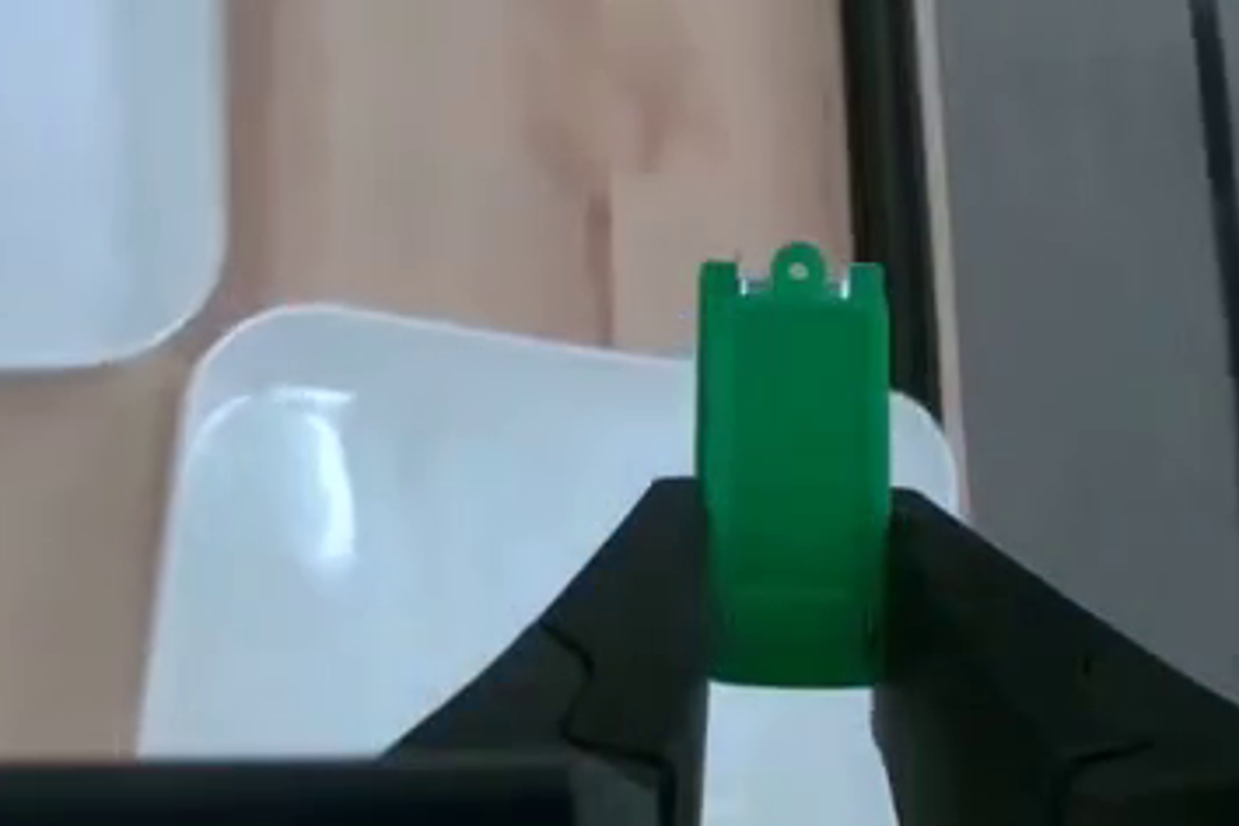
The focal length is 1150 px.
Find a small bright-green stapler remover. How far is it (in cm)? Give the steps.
Pixel: (792, 481)
Edges: (794, 246), (794, 687)
Apparent size = 687 − 246 = 441 px
Physical size ≈ 3.9 cm
Distance = focal length × physical size / apparent size = 1150 × 3.9 / 441 = 10.2 cm
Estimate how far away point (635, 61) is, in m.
0.38
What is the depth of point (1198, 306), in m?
1.81
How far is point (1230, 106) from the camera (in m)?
1.93
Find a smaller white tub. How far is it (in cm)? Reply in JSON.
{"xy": [439, 544], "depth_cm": 25.2}
